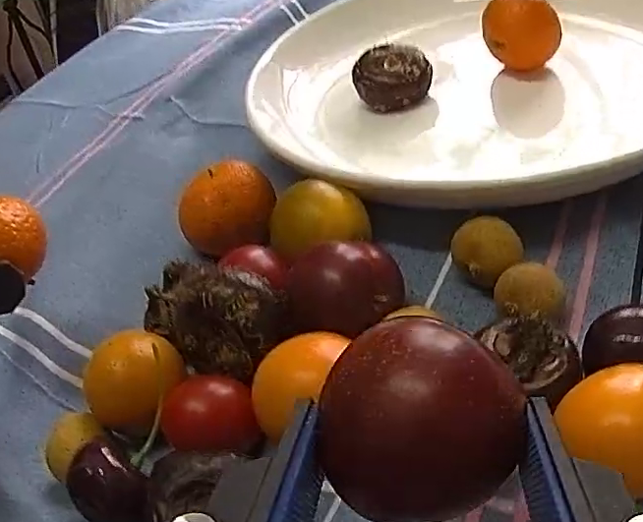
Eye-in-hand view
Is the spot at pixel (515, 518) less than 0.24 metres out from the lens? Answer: yep
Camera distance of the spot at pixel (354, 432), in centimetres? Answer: 10.5 centimetres
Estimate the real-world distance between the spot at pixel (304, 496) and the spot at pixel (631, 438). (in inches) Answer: 3.2 inches
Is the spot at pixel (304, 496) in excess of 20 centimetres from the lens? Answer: nope
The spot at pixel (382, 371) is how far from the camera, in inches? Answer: 4.3 inches
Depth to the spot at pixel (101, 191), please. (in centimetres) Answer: 34.2 centimetres
